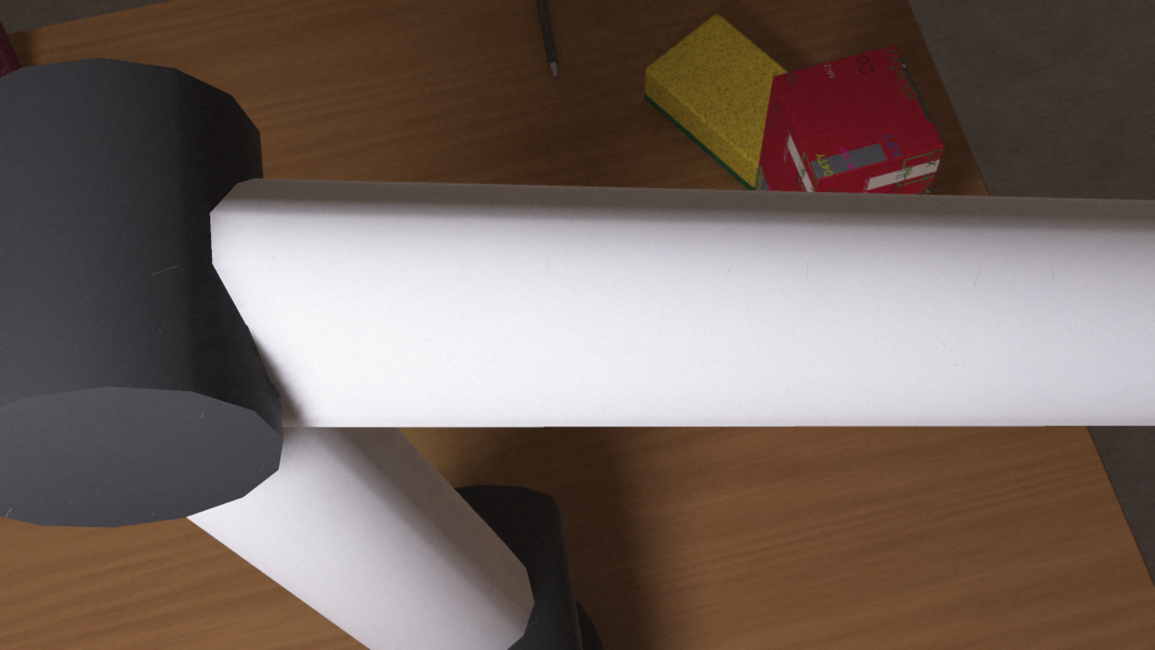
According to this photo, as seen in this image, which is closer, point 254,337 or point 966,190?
point 254,337

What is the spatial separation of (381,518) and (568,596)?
22.9cm

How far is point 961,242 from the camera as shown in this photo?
0.59m

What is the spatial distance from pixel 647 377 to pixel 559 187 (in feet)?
0.24

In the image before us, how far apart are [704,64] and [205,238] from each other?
696 millimetres

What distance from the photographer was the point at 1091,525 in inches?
42.63

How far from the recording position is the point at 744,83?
118.8cm

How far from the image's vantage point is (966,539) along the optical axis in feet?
3.54

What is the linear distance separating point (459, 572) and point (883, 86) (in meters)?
0.39

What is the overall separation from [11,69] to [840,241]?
0.75 metres

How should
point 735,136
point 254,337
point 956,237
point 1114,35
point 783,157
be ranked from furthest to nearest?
point 1114,35
point 735,136
point 783,157
point 956,237
point 254,337

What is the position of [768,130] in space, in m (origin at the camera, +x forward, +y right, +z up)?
(1.043, 0.111, 0.113)

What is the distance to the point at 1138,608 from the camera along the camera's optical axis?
1059 millimetres

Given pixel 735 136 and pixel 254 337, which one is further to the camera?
pixel 735 136

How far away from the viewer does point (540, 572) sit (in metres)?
0.90

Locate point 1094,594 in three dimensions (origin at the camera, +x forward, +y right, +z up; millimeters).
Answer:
(1063, 306, -160)

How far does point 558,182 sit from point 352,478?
54.9 centimetres

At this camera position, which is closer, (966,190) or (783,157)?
(783,157)

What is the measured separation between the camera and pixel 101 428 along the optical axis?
1.728ft

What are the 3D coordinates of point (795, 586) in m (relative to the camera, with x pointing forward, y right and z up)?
(1.066, 0.130, -0.156)

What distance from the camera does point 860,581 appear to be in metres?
1.07

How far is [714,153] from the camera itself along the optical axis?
46.99 inches

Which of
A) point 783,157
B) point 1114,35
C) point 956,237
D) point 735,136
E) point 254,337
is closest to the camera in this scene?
point 254,337
